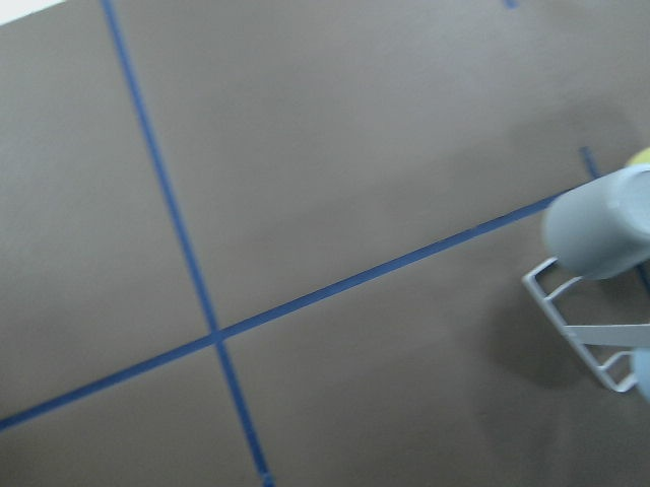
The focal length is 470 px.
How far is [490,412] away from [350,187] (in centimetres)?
25.1

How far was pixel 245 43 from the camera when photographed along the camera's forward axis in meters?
0.501

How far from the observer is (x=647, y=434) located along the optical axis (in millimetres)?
430

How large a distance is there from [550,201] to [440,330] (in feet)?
0.560

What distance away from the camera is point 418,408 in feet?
1.439

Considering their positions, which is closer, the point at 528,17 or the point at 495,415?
the point at 495,415

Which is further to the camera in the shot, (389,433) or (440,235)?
(440,235)

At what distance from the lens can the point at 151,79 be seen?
1.629 feet

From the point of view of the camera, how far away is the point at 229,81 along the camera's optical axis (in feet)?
1.622

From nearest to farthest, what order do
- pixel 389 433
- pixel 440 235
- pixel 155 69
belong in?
pixel 389 433 → pixel 440 235 → pixel 155 69

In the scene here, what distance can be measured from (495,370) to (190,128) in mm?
385

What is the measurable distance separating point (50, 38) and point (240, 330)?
37.7 centimetres

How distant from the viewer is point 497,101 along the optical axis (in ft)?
1.594

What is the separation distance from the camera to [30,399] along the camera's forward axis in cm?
44.5

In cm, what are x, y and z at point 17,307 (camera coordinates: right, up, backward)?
(-30.1, -6.0, -46.0)

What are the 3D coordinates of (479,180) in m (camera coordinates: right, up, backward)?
(0.154, 0.066, -0.473)

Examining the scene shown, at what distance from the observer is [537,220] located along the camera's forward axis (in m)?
0.466

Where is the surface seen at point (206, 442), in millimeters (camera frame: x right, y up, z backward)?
(-110, -182, -437)

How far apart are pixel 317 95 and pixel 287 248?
16.2 centimetres

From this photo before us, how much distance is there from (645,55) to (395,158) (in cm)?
28.7

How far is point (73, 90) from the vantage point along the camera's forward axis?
49.6cm

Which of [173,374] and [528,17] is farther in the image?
[528,17]

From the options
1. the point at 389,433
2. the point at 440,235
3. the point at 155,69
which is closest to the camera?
the point at 389,433
